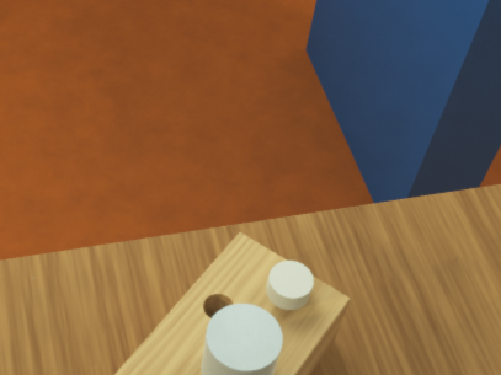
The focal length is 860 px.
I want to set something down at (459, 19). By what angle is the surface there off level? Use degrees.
90

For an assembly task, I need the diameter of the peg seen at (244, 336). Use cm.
3.8

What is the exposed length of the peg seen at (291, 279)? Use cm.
1.3

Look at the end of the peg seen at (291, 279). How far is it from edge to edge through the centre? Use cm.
2.5

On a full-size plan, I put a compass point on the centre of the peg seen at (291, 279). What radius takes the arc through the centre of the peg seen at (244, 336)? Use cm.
6.0

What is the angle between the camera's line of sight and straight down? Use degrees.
40

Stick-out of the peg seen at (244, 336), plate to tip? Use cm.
3.7

